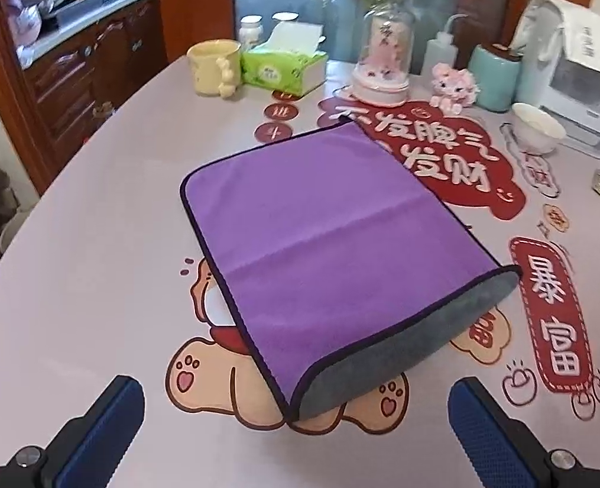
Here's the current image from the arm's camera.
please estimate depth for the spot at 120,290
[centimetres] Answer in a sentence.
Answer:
The camera is separated from the spot at 120,290 by 34.3 cm.
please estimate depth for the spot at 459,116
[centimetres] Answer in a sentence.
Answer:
The camera is separated from the spot at 459,116 by 62.4 cm.
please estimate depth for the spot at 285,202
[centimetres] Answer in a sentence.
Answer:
The camera is separated from the spot at 285,202 by 42.6 cm.
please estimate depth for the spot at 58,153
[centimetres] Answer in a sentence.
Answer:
The camera is separated from the spot at 58,153 by 124.4 cm.
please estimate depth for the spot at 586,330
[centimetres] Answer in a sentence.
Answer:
The camera is separated from the spot at 586,330 by 33.3 cm.
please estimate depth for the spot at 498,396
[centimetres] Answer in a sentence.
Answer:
The camera is separated from the spot at 498,396 by 28.6 cm.
